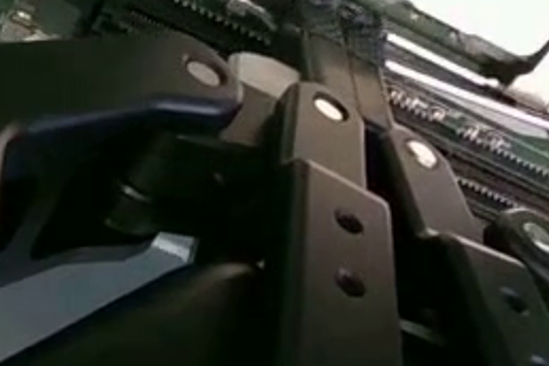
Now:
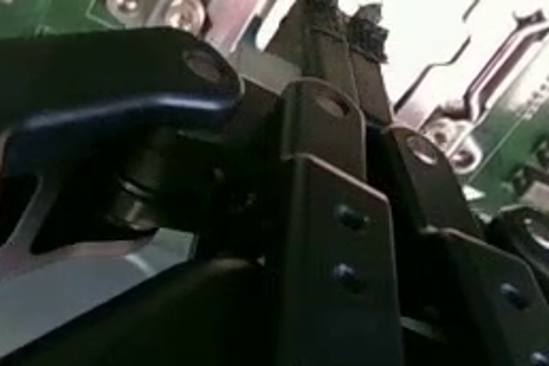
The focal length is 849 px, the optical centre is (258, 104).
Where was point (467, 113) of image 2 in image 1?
out of view
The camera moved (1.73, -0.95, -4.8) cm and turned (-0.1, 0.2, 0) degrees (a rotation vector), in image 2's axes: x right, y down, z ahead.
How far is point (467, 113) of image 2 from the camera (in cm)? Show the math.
Same point in image 1: out of view, so can't triangulate
Depth: about 20.5 cm
